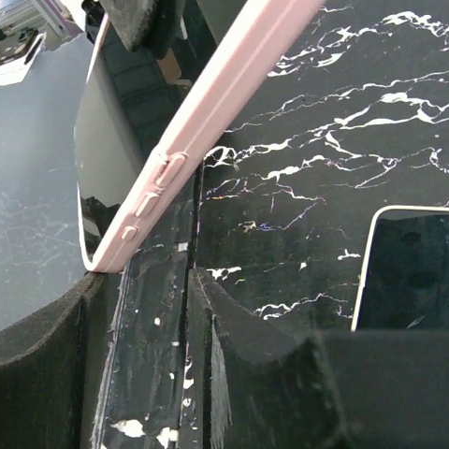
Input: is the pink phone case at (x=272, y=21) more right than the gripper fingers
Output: yes
